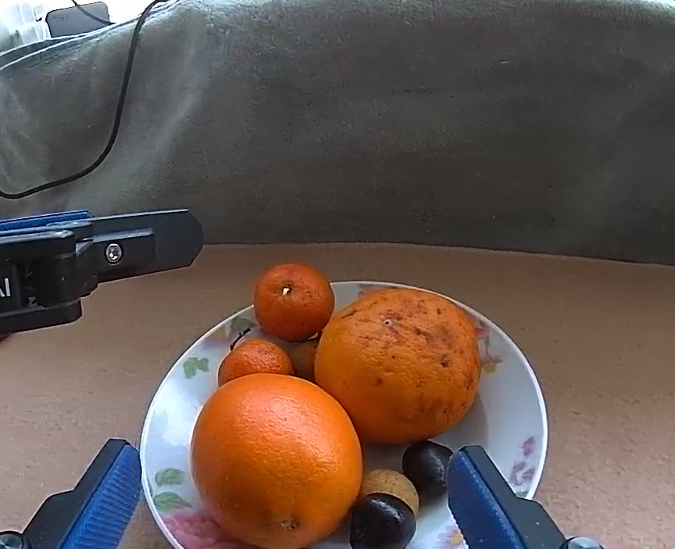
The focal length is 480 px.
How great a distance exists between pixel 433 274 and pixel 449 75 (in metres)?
0.122

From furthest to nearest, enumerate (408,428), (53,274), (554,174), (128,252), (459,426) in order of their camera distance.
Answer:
(554,174), (459,426), (408,428), (128,252), (53,274)

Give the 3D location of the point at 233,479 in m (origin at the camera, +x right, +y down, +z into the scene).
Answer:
(-0.033, 0.067, 0.145)

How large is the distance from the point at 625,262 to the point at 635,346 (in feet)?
0.249

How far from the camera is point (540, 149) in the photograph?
26.0 centimetres

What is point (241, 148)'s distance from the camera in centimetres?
28.6

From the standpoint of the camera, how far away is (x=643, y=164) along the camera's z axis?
24.5 cm

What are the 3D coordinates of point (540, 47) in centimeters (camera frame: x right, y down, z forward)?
(11.2, -12.4, 22.5)

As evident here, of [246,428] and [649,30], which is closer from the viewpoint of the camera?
[246,428]

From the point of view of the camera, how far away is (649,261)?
0.283 metres

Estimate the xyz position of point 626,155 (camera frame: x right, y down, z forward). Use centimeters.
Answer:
(17.4, -7.5, 24.5)

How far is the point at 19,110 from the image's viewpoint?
307 millimetres

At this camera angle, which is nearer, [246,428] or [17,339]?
[246,428]

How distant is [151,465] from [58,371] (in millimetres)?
144

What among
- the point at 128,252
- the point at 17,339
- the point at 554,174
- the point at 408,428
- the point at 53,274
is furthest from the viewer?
the point at 17,339

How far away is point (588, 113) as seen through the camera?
0.782 ft

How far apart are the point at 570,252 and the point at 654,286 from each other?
6.4cm

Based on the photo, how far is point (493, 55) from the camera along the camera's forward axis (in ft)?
0.770

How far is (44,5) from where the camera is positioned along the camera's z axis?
0.350 meters

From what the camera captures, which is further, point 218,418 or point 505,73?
point 505,73

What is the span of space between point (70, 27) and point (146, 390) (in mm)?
322

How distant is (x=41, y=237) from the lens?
0.081m

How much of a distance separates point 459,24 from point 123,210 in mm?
257
